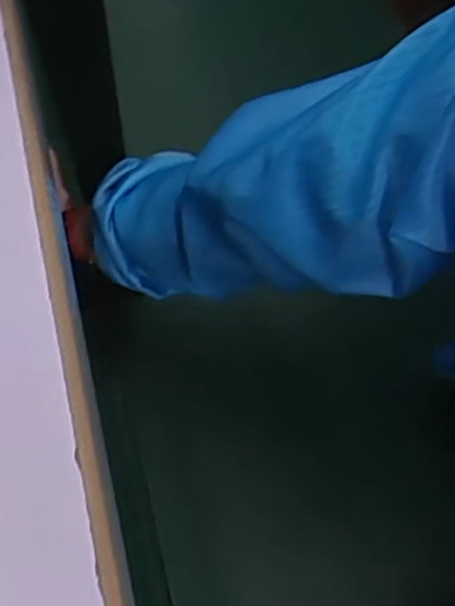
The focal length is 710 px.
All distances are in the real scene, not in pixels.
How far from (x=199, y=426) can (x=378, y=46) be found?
1.084m

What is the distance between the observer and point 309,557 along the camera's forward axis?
706 mm

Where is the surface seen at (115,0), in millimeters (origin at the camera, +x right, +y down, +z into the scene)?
(-230, -621, 1401)

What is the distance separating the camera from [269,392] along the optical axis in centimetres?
71.6

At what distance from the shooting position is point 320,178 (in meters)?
0.343

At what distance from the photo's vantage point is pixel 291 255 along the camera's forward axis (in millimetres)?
377

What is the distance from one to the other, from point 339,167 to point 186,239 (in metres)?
0.146

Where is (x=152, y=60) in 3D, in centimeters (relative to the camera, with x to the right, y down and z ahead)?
(-16.4, -52.9, 149.7)

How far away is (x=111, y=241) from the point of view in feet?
1.674

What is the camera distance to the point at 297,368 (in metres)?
0.712

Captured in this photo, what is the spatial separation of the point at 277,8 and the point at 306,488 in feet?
3.327

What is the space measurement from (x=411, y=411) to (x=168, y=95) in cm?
106.7

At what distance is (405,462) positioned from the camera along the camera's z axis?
71.3 cm

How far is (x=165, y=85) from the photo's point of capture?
1.520 meters

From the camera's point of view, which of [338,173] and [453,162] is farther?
[338,173]

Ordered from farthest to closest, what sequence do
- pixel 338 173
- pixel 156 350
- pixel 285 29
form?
pixel 285 29 > pixel 156 350 > pixel 338 173

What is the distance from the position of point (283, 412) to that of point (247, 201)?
0.383 metres

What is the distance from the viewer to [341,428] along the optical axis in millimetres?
718

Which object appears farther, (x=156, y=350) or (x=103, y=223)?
(x=156, y=350)

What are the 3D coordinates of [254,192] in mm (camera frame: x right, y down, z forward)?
(14, -59, 372)

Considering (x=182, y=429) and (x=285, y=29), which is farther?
(x=285, y=29)

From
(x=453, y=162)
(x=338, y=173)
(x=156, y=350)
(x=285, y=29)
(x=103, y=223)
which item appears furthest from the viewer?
(x=285, y=29)

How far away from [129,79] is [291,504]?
3.722ft
